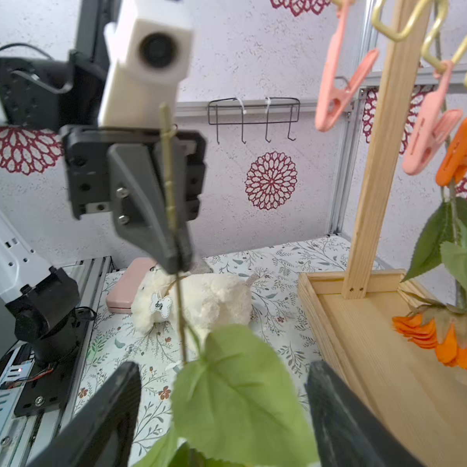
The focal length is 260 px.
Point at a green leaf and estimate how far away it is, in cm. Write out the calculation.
Position in the image: (238, 414)
Edges: (176, 429), (293, 384)
Span in pixels = √((293 − 176)² + (429 − 384)²) = 125 px
Actual span ≈ 7.2 cm
Depth = focal length × actual span ÷ span in pixels = 260 × 7.2 ÷ 125 = 15.0 cm
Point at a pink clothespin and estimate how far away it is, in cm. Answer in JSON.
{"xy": [432, 127], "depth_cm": 20.7}
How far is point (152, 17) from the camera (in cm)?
12.5
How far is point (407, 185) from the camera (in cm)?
64.6
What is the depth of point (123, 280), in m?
0.610
